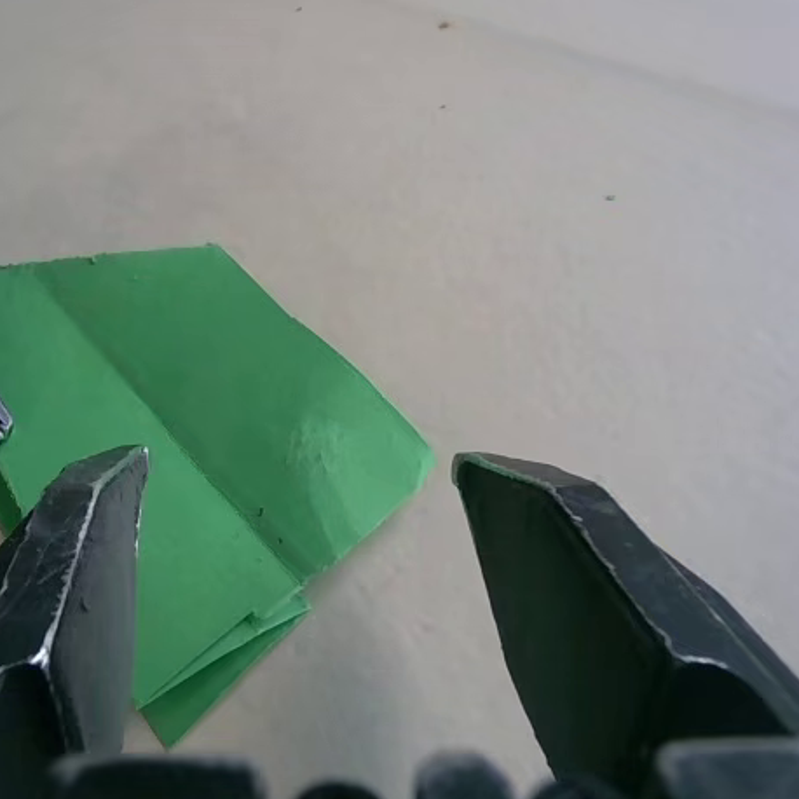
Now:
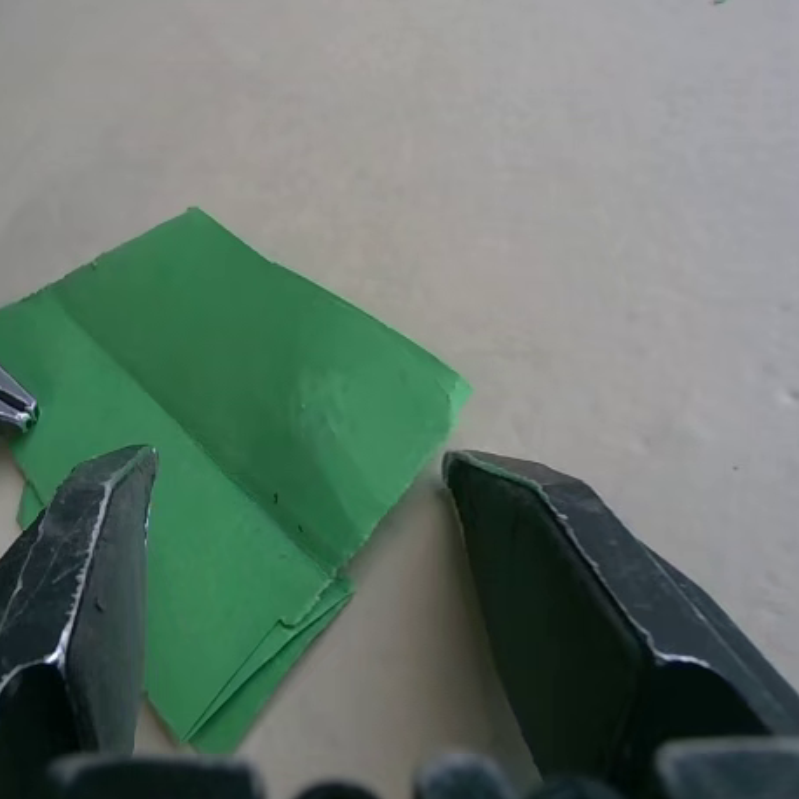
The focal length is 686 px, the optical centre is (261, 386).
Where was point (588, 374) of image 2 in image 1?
hidden
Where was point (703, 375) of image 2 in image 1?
hidden
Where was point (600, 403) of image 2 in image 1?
hidden
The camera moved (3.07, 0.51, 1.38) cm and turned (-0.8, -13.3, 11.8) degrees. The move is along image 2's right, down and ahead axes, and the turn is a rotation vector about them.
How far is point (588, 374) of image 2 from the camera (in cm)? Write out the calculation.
Match in image 1: hidden, so can't triangulate
Depth ≈ 10.7 cm
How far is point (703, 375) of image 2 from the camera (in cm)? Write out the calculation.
Match in image 1: hidden, so can't triangulate
Depth ≈ 9.9 cm
